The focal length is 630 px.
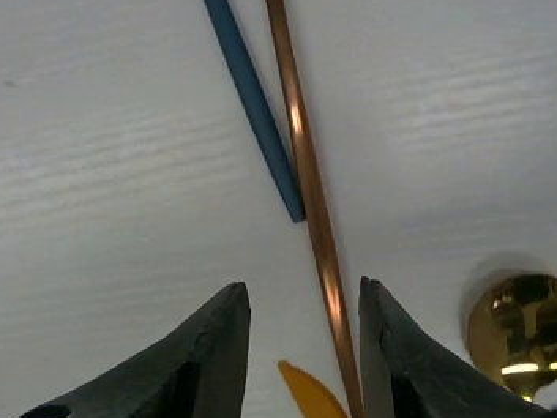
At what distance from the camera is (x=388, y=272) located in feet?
0.709

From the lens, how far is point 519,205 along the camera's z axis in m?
0.209

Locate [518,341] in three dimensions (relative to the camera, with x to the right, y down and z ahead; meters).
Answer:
(0.078, 0.043, 0.197)

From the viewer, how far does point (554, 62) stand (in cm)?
20.2

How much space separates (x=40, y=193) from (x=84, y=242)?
0.91 inches

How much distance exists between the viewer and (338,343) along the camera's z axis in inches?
8.61

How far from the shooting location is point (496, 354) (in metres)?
0.201

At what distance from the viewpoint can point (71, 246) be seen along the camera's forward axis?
227 millimetres

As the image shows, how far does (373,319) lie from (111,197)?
0.445 feet

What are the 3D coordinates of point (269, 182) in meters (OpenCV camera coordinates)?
(-0.003, -0.009, 0.217)

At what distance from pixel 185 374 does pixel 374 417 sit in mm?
31

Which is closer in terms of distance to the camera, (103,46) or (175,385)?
(175,385)

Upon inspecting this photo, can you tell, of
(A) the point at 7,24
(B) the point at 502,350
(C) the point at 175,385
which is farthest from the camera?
(A) the point at 7,24

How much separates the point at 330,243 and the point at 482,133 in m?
0.064

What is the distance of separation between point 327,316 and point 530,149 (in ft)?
0.298

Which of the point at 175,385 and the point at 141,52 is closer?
the point at 175,385

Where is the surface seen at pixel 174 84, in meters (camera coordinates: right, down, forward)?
(-0.035, -0.043, 0.217)

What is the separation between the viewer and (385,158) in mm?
212

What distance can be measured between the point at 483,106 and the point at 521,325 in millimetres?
74

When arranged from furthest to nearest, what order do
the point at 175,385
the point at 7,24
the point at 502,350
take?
1. the point at 7,24
2. the point at 502,350
3. the point at 175,385

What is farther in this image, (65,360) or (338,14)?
(65,360)

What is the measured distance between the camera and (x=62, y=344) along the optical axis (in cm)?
23.1

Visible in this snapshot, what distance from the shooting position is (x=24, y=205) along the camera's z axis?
0.744 feet
